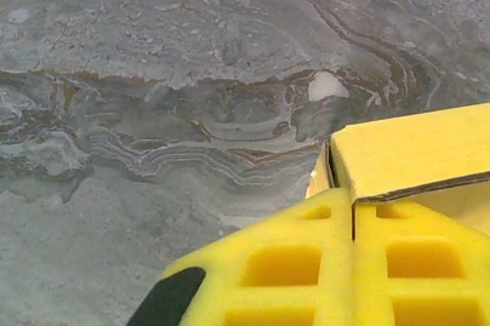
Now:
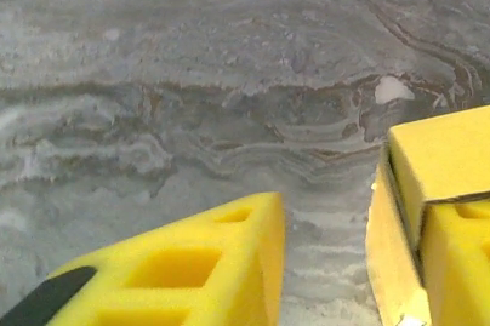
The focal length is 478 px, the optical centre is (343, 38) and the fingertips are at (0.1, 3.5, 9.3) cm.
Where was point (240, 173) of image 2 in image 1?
[163, 175]
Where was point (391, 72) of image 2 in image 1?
[326, 67]
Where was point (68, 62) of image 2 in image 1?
out of view
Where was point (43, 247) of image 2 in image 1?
out of view
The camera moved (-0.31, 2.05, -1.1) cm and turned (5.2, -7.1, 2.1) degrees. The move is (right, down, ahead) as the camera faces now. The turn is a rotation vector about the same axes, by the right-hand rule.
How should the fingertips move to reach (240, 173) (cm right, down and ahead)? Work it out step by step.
In image 1: (163, 175)
Lens distortion: small
Without the rotation = (163, 175) rotated by (-5.2, 7.1, -2.1) degrees = (229, 223)
Shift in y = 223 − 173 = 50 px
Pixels from centre = 223 − 38 = 185 px
Depth = (focal length × move down − pixels from centre × move ahead) ÷ shift = (478 × 2.05 − 185 × (-1.1)) ÷ 50 = (979.9 − (-203.5)) ÷ 50 = 1183.4 ÷ 50 = 23.7 cm
Right of the camera = (x − centre x) × depth ÷ focal length = (240 − 343) × 23.7 ÷ 478 = -5.1 cm
Down from the camera = (y − centre y) × depth ÷ focal length = (173 − 38) × 23.7 ÷ 478 = 6.7 cm
From the fingertips = (right, down, depth) − fingertips = (-5.1, 6.7, 23.7) − (0.1, 3.5, 9.3) = (-5.2, 3.2, 14.4) cm
If I closed now, would that point be between the fingertips? no
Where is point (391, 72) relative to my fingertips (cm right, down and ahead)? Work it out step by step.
In image 1: (326, 67)
Lens distortion: small
Without the rotation = (326, 67) rotated by (-5.2, 7.1, -2.1) degrees = (387, 111)
Shift in y = 111 − 72 = 39 px
Pixels from centre = 111 − 38 = 73 px
Depth = (focal length × move down − pixels from centre × move ahead) ÷ shift = (478 × 2.05 − 73 × (-1.1)) ÷ 39 = (979.9 − (-80.3)) ÷ 39 = 1060.2 ÷ 39 = 27.2 cm
Right of the camera = (x − centre x) × depth ÷ focal length = (391 − 343) × 27.2 ÷ 478 = 2.7 cm
Down from the camera = (y − centre y) × depth ÷ focal length = (72 − 38) × 27.2 ÷ 478 = 1.9 cm
From the fingertips = (right, down, depth) − fingertips = (2.7, 1.9, 27.2) − (0.1, 3.5, 9.3) = (2.6, -1.6, 17.9) cm
If I closed now, would that point be between the fingertips? no
